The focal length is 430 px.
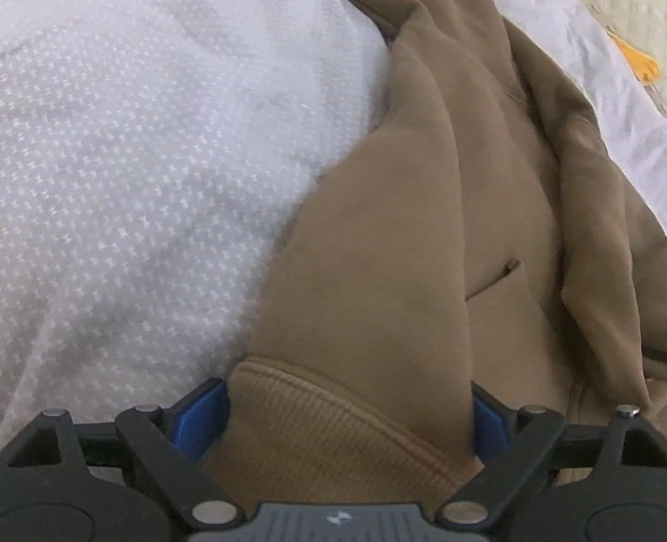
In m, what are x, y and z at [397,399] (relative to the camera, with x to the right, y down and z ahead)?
(0.019, 0.038, 0.122)

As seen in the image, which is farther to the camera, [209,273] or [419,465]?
[209,273]

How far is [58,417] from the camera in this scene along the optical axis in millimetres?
84

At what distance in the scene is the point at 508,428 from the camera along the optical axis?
0.323 feet

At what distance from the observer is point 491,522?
56mm

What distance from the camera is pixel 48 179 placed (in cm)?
14.1

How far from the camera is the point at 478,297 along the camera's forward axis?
0.239 metres

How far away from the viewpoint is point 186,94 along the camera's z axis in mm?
196

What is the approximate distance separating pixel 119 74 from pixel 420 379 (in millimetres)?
193

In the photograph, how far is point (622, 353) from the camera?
231 mm

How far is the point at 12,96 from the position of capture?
13.7 centimetres

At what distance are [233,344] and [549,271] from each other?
241mm

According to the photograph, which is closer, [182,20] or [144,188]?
[144,188]

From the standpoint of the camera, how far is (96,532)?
0.049 m

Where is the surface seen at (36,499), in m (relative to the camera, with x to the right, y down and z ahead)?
(-0.052, 0.039, 0.052)

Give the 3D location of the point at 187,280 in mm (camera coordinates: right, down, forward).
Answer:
(-59, 4, 166)

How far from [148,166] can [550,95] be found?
0.417m

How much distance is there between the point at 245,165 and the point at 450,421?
0.149 meters

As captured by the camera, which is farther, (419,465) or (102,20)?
(102,20)

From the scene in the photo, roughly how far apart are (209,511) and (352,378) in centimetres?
7.2

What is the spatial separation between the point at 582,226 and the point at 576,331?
0.083 m

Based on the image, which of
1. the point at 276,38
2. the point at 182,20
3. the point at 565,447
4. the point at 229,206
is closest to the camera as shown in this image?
the point at 565,447

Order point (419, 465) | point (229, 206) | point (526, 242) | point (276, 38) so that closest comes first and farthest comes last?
point (419, 465)
point (229, 206)
point (276, 38)
point (526, 242)
